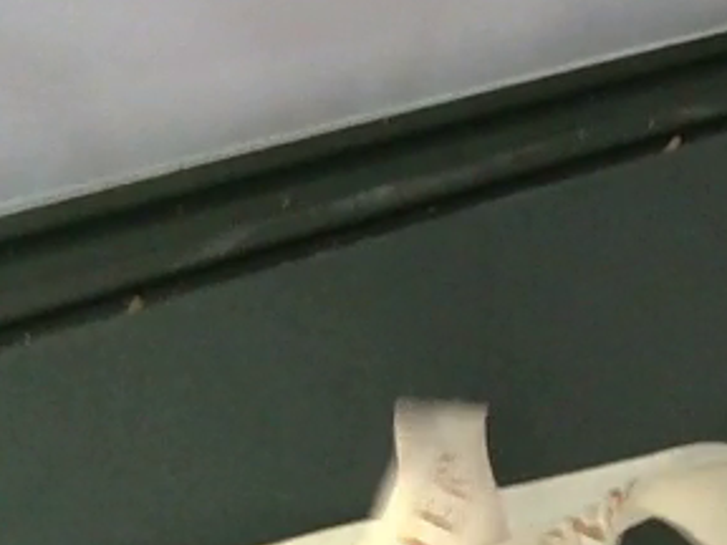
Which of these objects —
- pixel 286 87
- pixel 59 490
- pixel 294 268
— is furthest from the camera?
pixel 286 87

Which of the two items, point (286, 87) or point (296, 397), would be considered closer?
point (296, 397)

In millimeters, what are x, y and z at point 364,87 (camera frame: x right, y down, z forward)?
(1, -66, 364)

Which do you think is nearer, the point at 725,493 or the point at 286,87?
the point at 725,493

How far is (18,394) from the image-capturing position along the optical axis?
29.1cm

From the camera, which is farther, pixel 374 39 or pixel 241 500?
pixel 374 39

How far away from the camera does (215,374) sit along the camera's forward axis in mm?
301

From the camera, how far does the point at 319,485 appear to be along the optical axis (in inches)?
11.50

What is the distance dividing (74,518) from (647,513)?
170 mm

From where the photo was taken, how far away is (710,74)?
1.294 feet

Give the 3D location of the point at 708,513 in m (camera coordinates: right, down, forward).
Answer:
(0.110, 0.077, 0.302)

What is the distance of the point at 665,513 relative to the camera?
0.302m

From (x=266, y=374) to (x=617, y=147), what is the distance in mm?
163

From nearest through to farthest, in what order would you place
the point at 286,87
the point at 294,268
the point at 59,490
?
the point at 59,490
the point at 294,268
the point at 286,87

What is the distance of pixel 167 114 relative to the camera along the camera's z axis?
1.098 ft

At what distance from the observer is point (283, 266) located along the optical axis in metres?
0.316

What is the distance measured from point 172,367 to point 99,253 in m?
0.053

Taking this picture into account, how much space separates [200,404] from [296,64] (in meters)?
0.116

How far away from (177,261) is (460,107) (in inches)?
4.66

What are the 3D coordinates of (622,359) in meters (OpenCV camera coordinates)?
(0.086, 0.029, 0.321)

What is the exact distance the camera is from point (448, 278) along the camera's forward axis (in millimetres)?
323

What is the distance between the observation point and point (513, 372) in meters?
0.314

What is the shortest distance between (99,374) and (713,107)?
24.9cm
